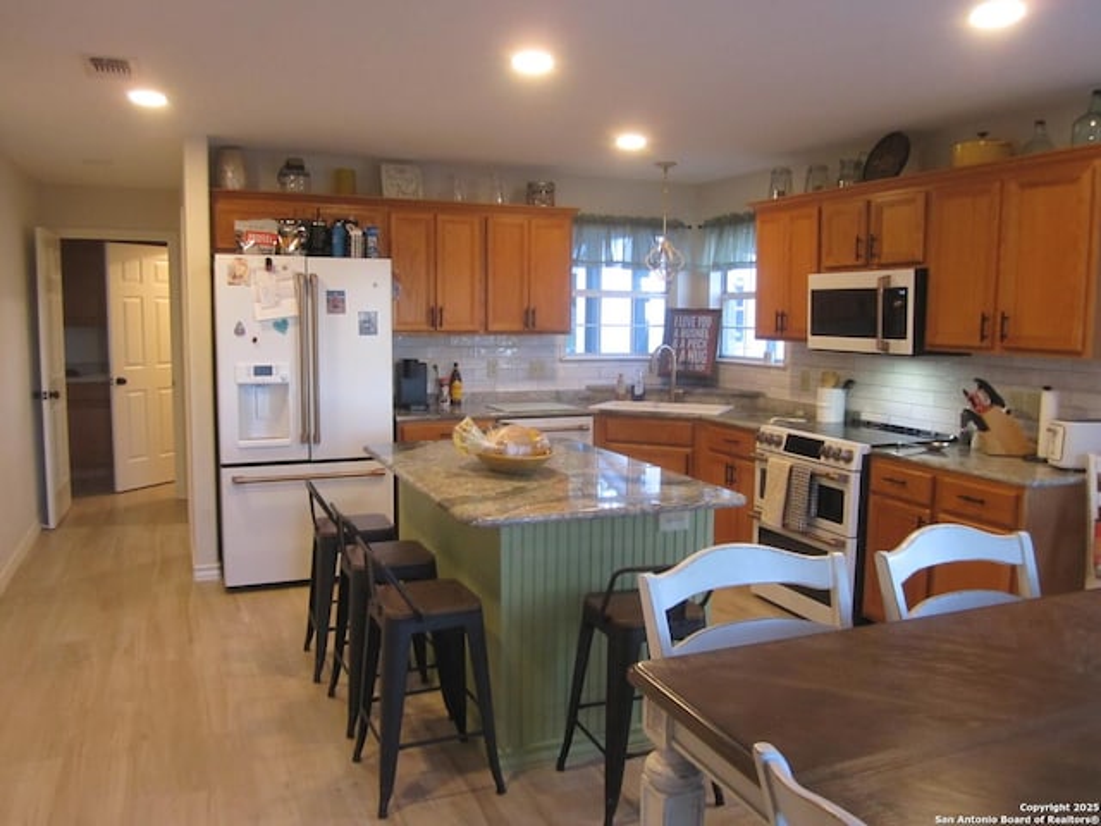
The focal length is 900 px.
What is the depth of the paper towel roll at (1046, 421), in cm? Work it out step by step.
Opposite edges: (1051, 386), (1043, 459)
Real span ≈ 30.6 cm
Span in pixels = sqrt((1051 - 1043)^2 + (459 - 386)^2) = 73 px
Distance from the camera = focal length * real span / span in pixels = 900 * 30.6 / 73 = 377.3 cm
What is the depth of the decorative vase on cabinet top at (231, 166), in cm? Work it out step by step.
Opposite edges: (231, 146), (231, 190)
Real span ≈ 23.7 cm
Span in pixels = 190 - 146 = 44 px
Distance from the camera = focal length * real span / span in pixels = 900 * 23.7 / 44 = 484.8 cm
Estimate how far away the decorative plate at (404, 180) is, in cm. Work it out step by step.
Opposite edges: (380, 179), (423, 179)
Real span ≈ 25.4 cm
Span in pixels = 423 - 380 = 43 px
Distance from the camera = focal length * real span / span in pixels = 900 * 25.4 / 43 = 531.6 cm
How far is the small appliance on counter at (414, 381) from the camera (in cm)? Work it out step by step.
Opposite edges: (410, 358), (410, 411)
Real span ≈ 31.7 cm
Span in pixels = 411 - 358 = 53 px
Distance from the camera = focal length * real span / span in pixels = 900 * 31.7 / 53 = 538.3 cm
